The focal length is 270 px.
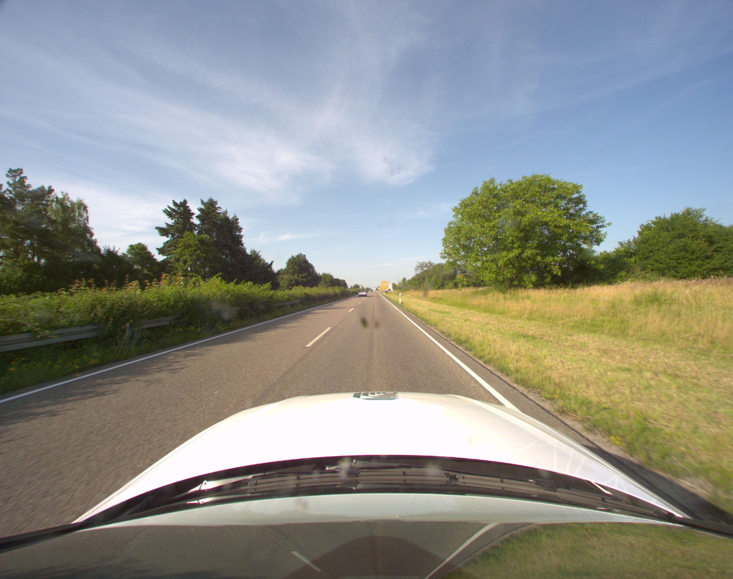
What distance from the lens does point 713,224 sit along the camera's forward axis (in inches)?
1128

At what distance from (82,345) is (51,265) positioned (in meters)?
25.1

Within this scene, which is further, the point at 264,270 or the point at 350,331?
the point at 264,270

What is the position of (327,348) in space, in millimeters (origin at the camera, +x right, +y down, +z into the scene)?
(-1188, 1600, 7324)

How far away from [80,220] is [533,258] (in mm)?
43220

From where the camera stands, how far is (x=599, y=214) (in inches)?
820

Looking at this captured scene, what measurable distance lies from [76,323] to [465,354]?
29.3ft

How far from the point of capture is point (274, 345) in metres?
7.72

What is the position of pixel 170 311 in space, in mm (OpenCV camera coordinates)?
(-6508, 771, 8885)

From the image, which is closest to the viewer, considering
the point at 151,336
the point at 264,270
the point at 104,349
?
the point at 104,349

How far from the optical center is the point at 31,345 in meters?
5.38

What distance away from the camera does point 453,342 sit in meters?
8.03

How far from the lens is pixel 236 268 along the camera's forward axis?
5257 centimetres

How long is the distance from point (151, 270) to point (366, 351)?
35355mm

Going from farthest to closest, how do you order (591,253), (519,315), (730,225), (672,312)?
(730,225), (591,253), (519,315), (672,312)

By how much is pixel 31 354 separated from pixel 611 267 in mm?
36019

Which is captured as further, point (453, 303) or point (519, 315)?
point (453, 303)

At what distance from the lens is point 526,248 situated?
21800mm

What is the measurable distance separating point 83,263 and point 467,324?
33009 mm

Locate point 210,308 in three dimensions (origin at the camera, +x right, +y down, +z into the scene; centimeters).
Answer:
(-639, 82, 1085)

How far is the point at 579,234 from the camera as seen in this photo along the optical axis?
22731 mm

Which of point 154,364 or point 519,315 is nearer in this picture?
point 154,364

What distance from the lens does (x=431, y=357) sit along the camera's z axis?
6135 mm
